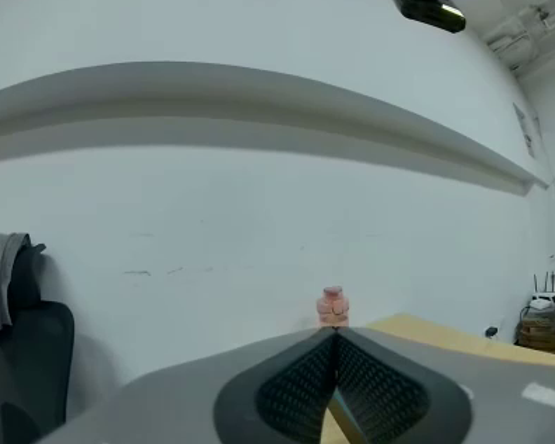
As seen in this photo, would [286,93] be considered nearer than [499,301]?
Yes

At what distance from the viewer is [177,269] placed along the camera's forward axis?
1.850 feet

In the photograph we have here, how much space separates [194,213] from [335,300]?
43.8 centimetres

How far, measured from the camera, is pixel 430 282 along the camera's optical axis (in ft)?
2.34

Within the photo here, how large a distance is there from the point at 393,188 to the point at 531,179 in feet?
6.04

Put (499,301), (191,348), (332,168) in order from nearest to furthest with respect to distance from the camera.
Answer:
(191,348) → (332,168) → (499,301)

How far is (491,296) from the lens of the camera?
0.80 metres

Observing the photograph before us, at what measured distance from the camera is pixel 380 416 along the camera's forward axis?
61 millimetres

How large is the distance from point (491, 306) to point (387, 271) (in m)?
0.93

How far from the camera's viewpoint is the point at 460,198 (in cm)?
82.9

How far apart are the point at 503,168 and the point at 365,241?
135.4cm

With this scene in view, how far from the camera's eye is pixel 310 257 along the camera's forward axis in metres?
0.63

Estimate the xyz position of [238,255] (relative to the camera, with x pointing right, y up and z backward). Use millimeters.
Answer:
(-108, -92, -598)

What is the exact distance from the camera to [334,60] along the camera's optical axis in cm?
57.0

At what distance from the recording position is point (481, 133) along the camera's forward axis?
73.1 centimetres

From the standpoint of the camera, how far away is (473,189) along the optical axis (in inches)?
34.24

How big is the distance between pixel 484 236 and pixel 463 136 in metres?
0.63

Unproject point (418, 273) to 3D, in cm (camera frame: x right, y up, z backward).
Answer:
(55.5, -21.3, -70.4)

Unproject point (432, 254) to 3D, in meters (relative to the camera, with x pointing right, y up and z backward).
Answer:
(0.653, -0.139, -0.734)

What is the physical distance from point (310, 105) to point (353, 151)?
0.23 metres

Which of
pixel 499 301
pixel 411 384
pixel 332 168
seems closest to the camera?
pixel 411 384

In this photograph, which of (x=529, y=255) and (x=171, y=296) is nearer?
(x=171, y=296)
